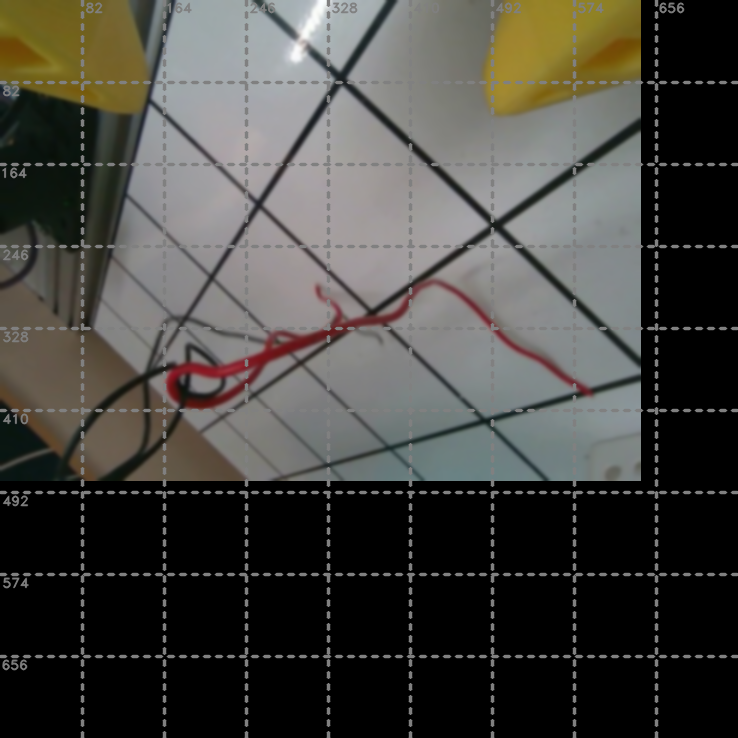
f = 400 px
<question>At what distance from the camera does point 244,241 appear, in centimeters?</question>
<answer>Approximately 27.9cm</answer>
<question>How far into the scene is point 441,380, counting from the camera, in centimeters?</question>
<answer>Approximately 25.2cm</answer>
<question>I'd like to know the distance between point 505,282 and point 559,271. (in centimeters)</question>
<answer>Approximately 2.5cm</answer>
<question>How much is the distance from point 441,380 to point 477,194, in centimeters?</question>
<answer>Approximately 13.1cm</answer>
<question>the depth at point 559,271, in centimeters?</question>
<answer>Approximately 18.0cm</answer>
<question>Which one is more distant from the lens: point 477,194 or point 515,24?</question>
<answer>Point 477,194</answer>
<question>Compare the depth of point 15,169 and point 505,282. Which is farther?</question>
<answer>Point 15,169</answer>
